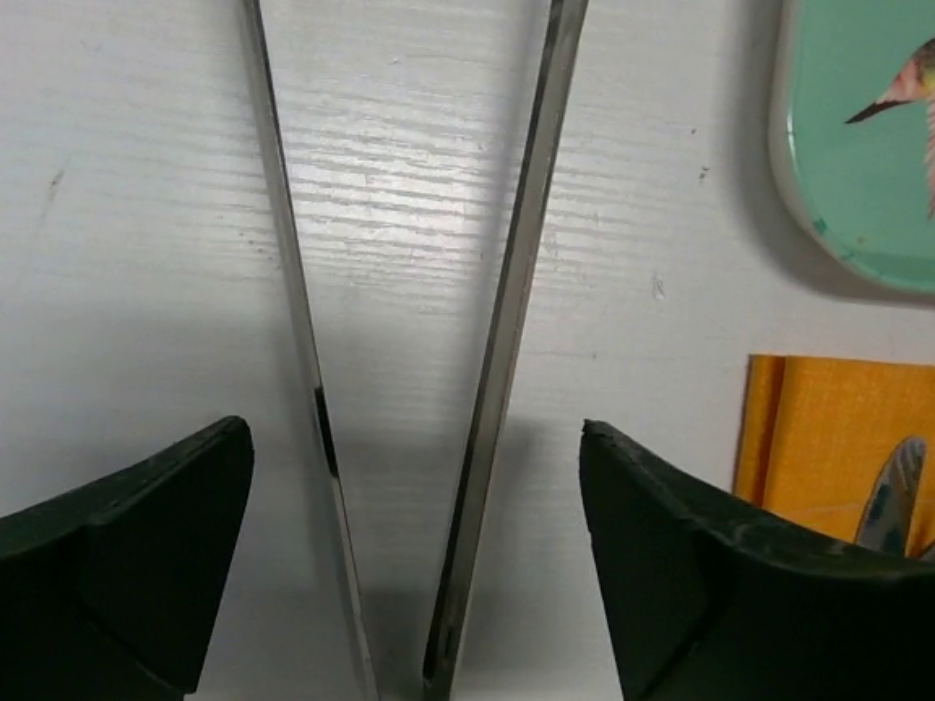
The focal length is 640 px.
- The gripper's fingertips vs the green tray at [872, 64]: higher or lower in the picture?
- In the picture, the gripper's fingertips appear lower than the green tray at [872, 64].
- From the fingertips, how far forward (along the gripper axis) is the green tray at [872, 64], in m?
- The along-axis distance from the fingertips to the green tray at [872, 64] works out to 0.097 m.
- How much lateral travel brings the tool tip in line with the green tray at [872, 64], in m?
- The left/right displacement of the green tray at [872, 64] relative to the tool tip is 0.128 m to the right.
